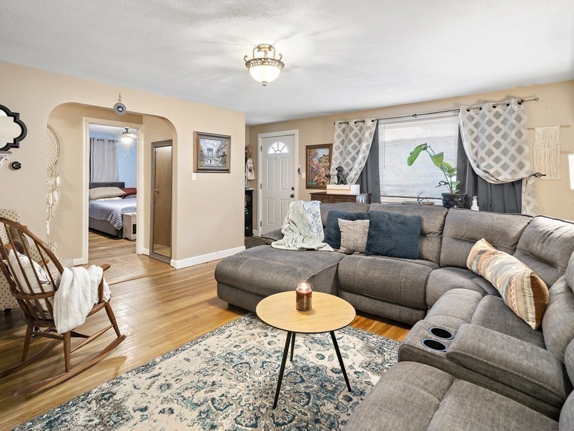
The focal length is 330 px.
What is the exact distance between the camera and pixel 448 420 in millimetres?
1104

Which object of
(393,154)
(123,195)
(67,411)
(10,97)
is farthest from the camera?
(123,195)

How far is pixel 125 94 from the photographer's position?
3925 mm

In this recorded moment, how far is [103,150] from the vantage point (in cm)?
912

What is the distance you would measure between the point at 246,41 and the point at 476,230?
100 inches

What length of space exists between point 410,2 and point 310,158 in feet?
13.2

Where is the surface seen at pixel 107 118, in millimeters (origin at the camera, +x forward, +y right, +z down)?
(5069, -2823, -1522)

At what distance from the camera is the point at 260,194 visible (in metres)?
7.02

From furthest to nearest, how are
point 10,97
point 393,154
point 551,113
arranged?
point 393,154, point 551,113, point 10,97

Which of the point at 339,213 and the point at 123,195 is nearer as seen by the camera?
the point at 339,213

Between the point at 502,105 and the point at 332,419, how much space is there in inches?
164

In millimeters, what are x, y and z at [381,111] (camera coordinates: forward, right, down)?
(5234, 1481, -1636)

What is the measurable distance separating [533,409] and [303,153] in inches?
211

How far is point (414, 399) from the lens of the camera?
1229mm

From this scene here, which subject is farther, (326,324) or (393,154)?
(393,154)

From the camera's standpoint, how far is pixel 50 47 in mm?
2712

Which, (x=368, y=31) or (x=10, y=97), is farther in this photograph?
(x=10, y=97)

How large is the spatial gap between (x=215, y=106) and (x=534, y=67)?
12.9ft

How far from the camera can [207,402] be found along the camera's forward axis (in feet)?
6.01

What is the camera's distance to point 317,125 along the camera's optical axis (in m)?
6.00

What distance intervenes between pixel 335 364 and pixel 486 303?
40.6 inches

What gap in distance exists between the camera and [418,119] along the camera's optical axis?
4.89m

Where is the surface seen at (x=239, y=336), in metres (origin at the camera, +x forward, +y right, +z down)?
(2.62, -0.38, 0.97)
